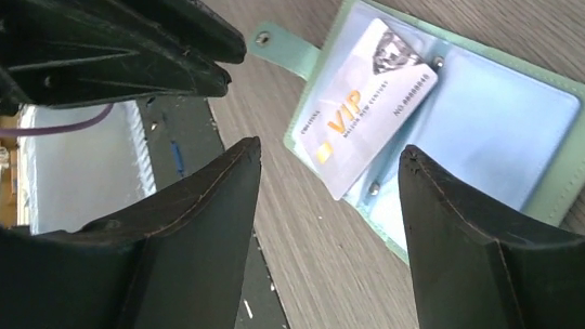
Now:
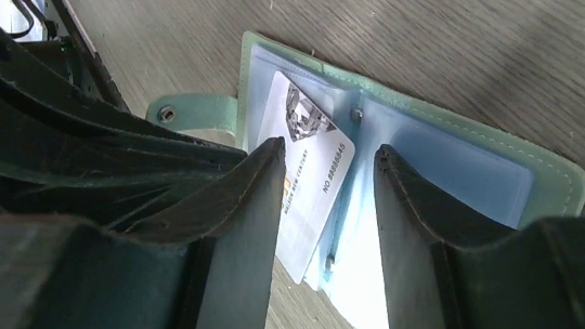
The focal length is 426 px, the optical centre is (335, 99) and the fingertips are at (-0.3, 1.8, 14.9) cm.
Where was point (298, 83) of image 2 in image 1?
[394, 29]
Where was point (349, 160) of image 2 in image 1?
[428, 88]
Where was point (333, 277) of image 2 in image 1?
[374, 201]
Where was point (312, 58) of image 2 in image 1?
[408, 15]
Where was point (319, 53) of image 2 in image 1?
[412, 14]
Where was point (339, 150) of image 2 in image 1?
[421, 79]
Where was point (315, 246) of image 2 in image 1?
[365, 168]
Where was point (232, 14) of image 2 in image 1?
out of view
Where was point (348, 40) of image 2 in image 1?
[442, 5]
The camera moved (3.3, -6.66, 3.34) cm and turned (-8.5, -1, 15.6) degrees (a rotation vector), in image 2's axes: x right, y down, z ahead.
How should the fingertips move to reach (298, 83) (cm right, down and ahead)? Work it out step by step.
In image 1: (394, 29)
Lens distortion: small
With the camera's turn undone = (394, 29) rotated by (8.5, 1, -15.6) degrees = (373, -53)
Parallax in y = -53 - 83 = -136 px
Pixels from centre = -53 - 99 = -152 px
Depth = (focal length · move down - pixels from centre · move ahead) / parallax = (426 · (-6.66) - (-152) · 3.34) / (-136) = (-2837.16 - (-507.68)) / (-136) = -2329.48 / (-136) = 17.1 cm
Right of the camera = (x - centre x) · depth / focal length = (298 - 335) · 17.1 / 426 = -1.5 cm
Down from the camera = (y - centre y) · depth / focal length = (83 - 99) · 17.1 / 426 = -0.6 cm
From the fingertips = (right, down, depth) - fingertips = (-1.5, -0.6, 17.1) - (-0.3, 1.8, 14.9) = (-1.2, -2.4, 2.2) cm
Between the fingers? no
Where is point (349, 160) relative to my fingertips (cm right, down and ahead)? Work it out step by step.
In image 1: (428, 88)
Lens distortion: small
With the camera's turn undone = (428, 88) rotated by (8.5, 1, -15.6) degrees = (422, -2)
Parallax in y = -2 - 160 = -162 px
Pixels from centre = -2 - 99 = -101 px
Depth = (focal length · move down - pixels from centre · move ahead) / parallax = (426 · (-6.66) - (-101) · 3.34) / (-162) = (-2837.16 - (-337.34)) / (-162) = -2499.82 / (-162) = 15.4 cm
Right of the camera = (x - centre x) · depth / focal length = (349 - 335) · 15.4 / 426 = 0.5 cm
Down from the camera = (y - centre y) · depth / focal length = (160 - 99) · 15.4 / 426 = 2.2 cm
From the fingertips = (right, down, depth) - fingertips = (0.5, 2.2, 15.4) - (-0.3, 1.8, 14.9) = (0.8, 0.4, 0.5) cm
Between the fingers? yes
